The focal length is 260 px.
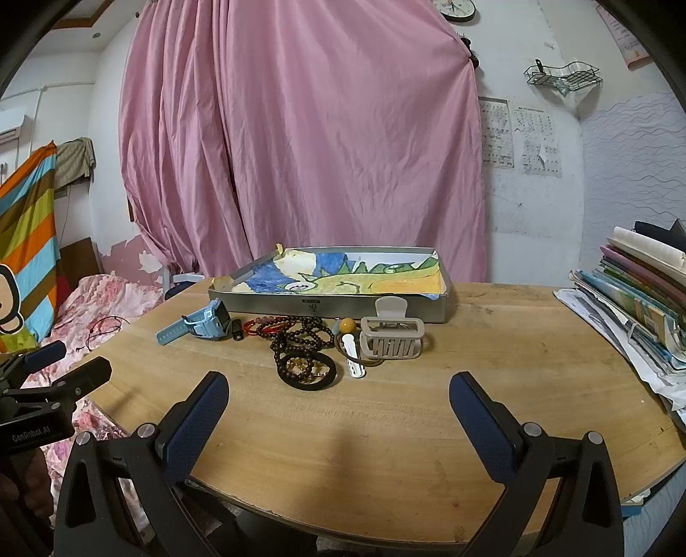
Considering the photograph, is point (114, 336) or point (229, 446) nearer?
point (229, 446)

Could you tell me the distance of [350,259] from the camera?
54.5 centimetres

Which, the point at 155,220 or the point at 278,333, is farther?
the point at 155,220

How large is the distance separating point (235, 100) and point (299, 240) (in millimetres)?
667

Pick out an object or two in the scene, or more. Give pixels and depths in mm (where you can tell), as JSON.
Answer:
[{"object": "black ring", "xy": [306, 371]}, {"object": "amber bead", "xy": [347, 324], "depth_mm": 278}, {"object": "coloured drawing", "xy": [343, 274], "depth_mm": 485}, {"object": "white hair clip", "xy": [353, 358], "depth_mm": 247}]

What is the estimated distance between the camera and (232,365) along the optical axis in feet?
0.851

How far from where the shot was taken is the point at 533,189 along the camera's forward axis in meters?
0.739

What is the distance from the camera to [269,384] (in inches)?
9.12

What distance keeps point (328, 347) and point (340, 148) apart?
2.684 ft

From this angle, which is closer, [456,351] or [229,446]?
[229,446]

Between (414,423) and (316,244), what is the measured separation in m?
0.934

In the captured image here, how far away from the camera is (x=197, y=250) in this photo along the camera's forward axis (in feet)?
2.873

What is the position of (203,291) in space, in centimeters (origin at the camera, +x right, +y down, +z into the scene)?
(-27.2, -1.4, 48.0)

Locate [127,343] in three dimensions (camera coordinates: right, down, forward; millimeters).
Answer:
(-326, 69, 306)

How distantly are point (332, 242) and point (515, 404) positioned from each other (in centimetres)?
91.3

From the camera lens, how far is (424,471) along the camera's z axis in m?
0.137

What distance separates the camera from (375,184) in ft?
2.835

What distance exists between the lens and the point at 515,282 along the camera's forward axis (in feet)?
2.953
